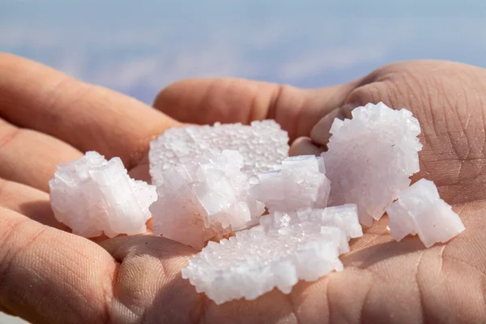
### Give the depth of the crusty salt crystal at (265, 261) relative to the camera. [centimeters] Format: JSON
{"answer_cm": 23.1}

